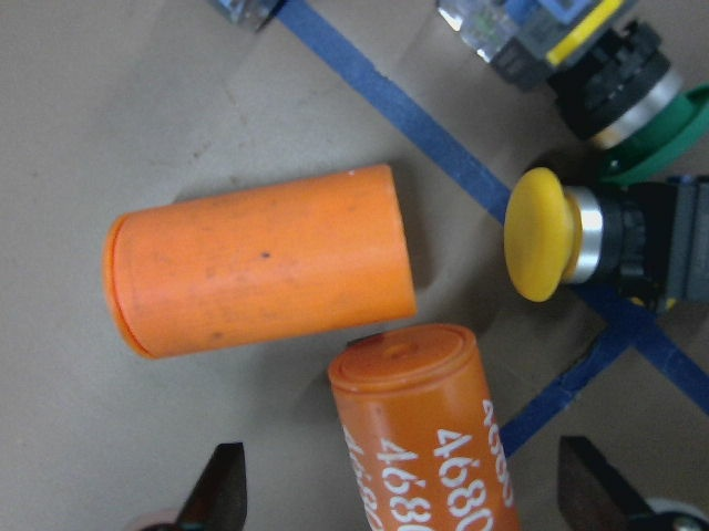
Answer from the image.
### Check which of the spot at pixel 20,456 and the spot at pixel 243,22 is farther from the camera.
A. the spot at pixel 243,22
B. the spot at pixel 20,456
B

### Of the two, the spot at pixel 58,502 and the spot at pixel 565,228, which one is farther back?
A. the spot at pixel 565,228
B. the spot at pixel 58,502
B

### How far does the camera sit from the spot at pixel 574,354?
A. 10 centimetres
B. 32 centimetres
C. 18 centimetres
C

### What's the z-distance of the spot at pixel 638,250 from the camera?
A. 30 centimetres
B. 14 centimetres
B

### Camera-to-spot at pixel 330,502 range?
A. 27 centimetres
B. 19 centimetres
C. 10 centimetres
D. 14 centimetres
B

